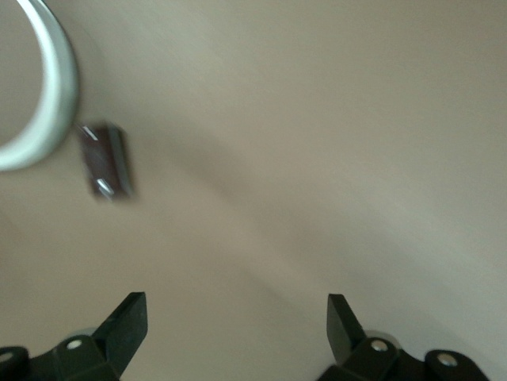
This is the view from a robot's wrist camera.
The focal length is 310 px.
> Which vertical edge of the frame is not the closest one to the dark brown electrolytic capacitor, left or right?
Right
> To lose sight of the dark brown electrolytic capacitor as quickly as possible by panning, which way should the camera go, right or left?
Right
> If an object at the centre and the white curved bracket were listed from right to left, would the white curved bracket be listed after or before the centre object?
After
